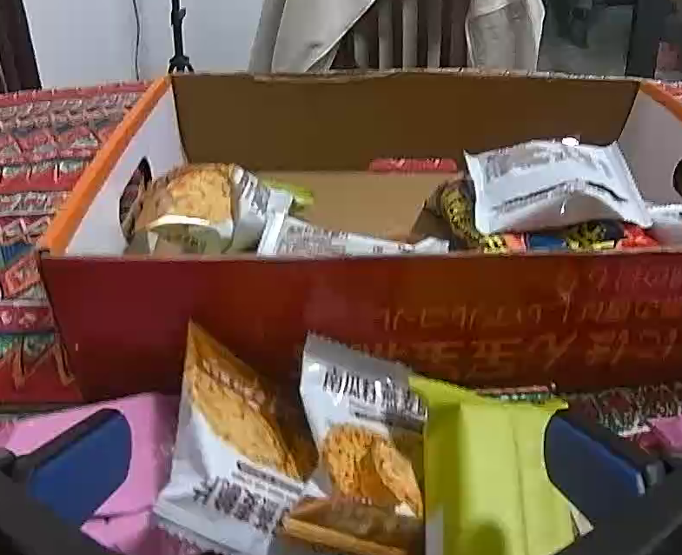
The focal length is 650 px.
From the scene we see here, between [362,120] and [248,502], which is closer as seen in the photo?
[248,502]

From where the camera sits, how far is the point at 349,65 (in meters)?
1.28

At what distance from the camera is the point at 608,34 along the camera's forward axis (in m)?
2.12

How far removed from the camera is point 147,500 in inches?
7.19

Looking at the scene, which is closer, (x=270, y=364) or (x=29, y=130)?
(x=270, y=364)

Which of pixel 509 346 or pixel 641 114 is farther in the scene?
pixel 641 114

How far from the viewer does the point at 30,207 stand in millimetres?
389

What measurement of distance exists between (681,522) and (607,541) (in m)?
0.01

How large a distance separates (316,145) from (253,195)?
14.0cm

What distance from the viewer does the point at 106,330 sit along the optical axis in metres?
0.22

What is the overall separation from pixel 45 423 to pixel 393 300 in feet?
0.42

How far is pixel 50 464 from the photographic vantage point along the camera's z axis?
0.330ft

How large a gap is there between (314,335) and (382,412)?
0.04 meters

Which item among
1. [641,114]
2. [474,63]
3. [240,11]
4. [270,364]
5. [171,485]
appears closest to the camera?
[171,485]

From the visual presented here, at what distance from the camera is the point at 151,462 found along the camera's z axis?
0.20 m

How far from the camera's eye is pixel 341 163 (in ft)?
1.41

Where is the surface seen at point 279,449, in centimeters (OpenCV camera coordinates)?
(-2.0, 5.5, 20.1)

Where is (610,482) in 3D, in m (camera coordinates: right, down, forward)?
(0.047, 0.036, 0.103)

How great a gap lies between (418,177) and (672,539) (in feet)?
1.20

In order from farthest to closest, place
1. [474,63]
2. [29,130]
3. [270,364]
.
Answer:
[474,63]
[29,130]
[270,364]

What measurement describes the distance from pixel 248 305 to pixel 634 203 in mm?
184

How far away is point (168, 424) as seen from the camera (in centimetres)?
21.3

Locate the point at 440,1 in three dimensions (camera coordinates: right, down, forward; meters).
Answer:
(0.201, -0.551, 1.210)
